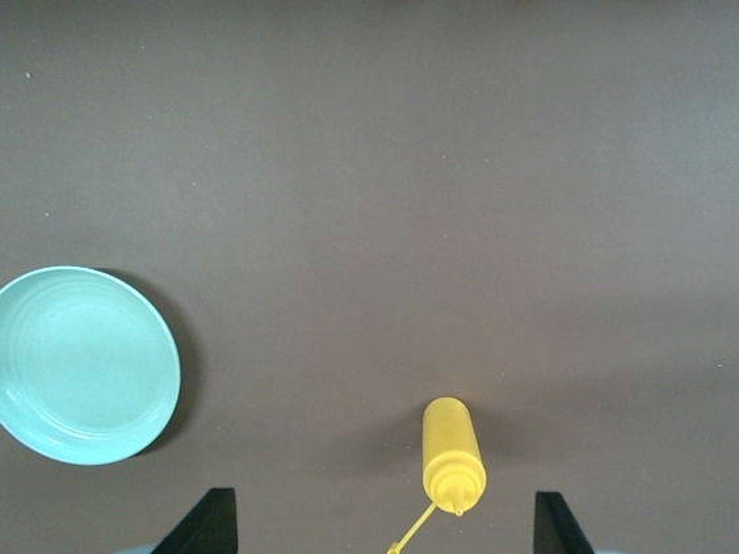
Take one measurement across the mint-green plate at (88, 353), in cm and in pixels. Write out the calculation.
True span ~ 19.6 cm
Opposite edges: (89, 269), (89, 464)
Apparent span = 464 - 269 = 195 px
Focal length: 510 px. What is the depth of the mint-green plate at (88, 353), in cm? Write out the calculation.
Depth = focal length * true span / apparent span = 510 * 19.6 / 195 = 51.3 cm
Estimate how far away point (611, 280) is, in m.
0.491
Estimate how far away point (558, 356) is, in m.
0.504
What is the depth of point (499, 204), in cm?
48.0
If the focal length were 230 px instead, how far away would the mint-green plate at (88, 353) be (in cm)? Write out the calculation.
Depth = focal length * true span / apparent span = 230 * 19.6 / 195 = 23.1 cm
